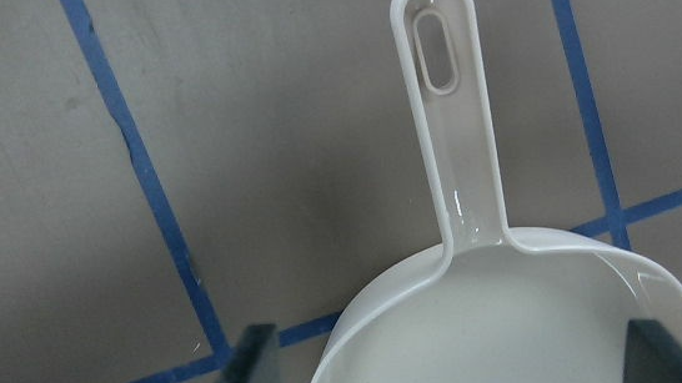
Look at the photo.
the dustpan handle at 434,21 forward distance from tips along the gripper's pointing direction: 170 mm
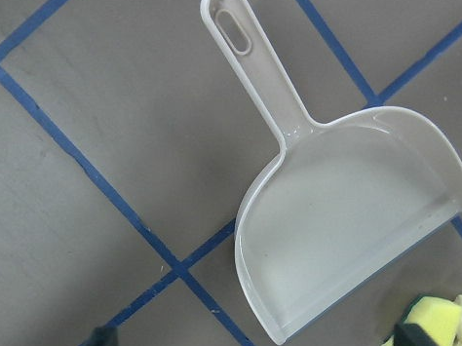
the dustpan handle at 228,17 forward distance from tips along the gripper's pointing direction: 269 mm
